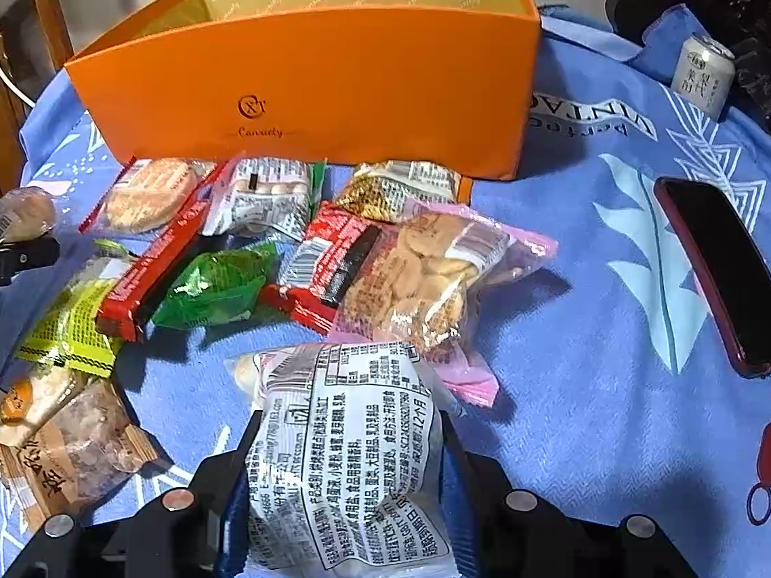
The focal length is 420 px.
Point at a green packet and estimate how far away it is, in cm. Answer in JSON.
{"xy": [215, 289], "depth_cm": 19.1}
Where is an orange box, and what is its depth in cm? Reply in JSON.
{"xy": [374, 57], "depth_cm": 19.9}
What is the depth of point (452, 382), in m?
0.151
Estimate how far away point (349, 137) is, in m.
0.254
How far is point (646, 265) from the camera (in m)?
0.199
